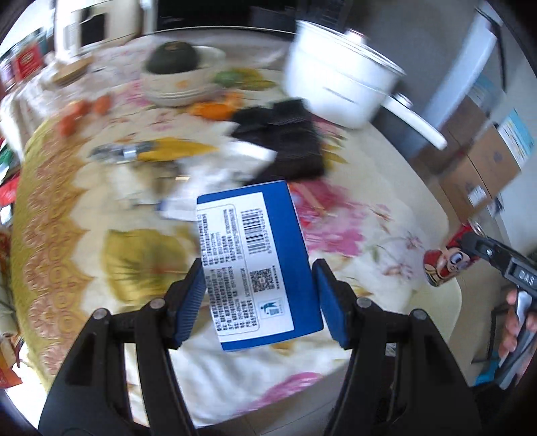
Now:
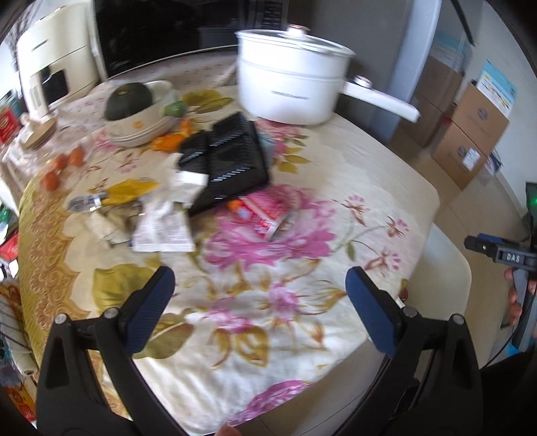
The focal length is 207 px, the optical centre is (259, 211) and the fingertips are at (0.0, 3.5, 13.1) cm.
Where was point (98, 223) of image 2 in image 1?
[125, 178]
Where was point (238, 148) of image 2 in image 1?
[303, 132]
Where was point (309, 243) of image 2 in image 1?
[343, 240]
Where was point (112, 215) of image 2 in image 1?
[145, 172]
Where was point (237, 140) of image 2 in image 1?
[302, 124]
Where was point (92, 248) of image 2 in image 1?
[108, 205]
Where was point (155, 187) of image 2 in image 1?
[208, 150]
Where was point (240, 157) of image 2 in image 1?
[306, 142]
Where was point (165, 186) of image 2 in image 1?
[217, 153]
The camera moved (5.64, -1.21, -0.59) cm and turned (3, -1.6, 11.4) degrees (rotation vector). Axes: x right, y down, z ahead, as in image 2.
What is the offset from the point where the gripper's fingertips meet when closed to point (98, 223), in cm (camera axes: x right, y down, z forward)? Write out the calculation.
Same point in image 1: (125, 178)
Lens distortion: too large to triangulate
Estimated depth: about 18.9 cm
Right of the camera: about -19.1 cm
Down from the camera: about 1.4 cm
Offset = (right, down, depth) - fingertips = (-19.1, 1.4, 18.9) - (0.0, 3.5, 13.1) = (-19.1, -2.1, 5.8) cm
Between the fingers? no
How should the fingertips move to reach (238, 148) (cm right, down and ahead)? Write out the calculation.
Same point in image 1: (303, 132)
Lens distortion: small
With the camera's turn undone = (303, 132) rotated by (-3, 1.6, -11.4) degrees = (293, 136)
Shift in x = 293 - 238 = 55 px
Pixels from centre = 293 - 259 = 34 px
Depth = (focal length * move right - pixels from centre * move ahead) / shift = (207 * 5.64 - 34 * (-0.59)) / 55 = (1167.48 - (-20.06)) / 55 = 1187.54 / 55 = 21.6 cm
Right of the camera: about -2.3 cm
Down from the camera: about -6.9 cm
Offset = (right, down, depth) - fingertips = (-2.3, -6.9, 21.6) - (0.0, 3.5, 13.1) = (-2.3, -10.4, 8.5) cm
Between the fingers? no
